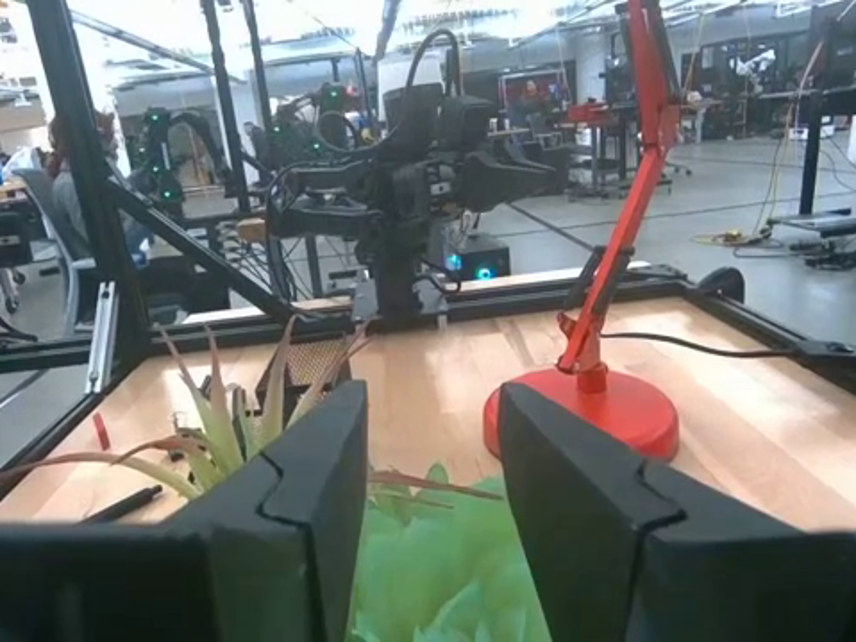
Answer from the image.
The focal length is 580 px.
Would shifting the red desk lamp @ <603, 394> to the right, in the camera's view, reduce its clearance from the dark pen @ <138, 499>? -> no
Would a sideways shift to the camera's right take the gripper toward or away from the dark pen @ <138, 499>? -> away from
